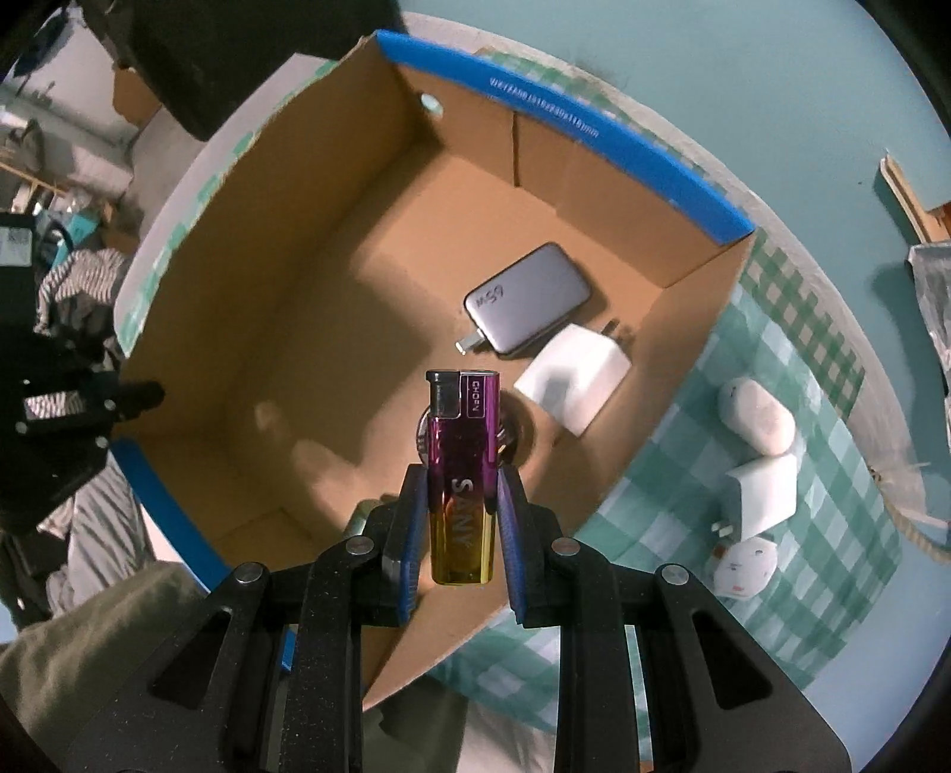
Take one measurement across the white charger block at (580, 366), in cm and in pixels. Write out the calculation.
Real size ≈ 5.0 cm
Edges: (546, 411), (605, 336)
Size in the image = √((605 − 546)² + (411 − 336)²) = 95 px
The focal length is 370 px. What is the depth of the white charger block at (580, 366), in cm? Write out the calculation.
Depth = focal length × real size ÷ size in the image = 370 × 5.0 ÷ 95 = 19.5 cm
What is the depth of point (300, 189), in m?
0.19
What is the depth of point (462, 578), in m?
0.12
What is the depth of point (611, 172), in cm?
14.7
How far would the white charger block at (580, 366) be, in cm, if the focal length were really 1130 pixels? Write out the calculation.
Depth = focal length × real size ÷ size in the image = 1130 × 5.0 ÷ 95 = 59.5 cm
